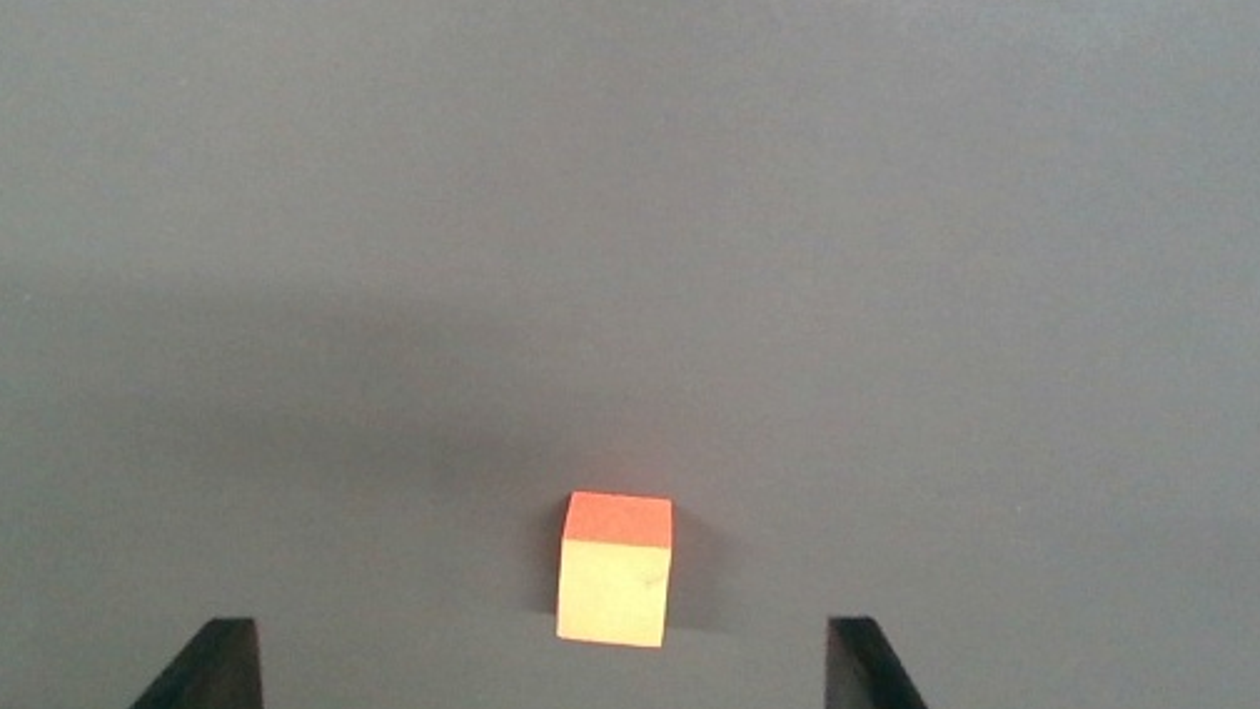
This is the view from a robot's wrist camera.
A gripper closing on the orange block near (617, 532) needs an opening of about 5.7 centimeters.
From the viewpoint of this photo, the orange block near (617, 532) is 54.0 centimeters away.
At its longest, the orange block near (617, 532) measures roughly 8.5 centimeters.
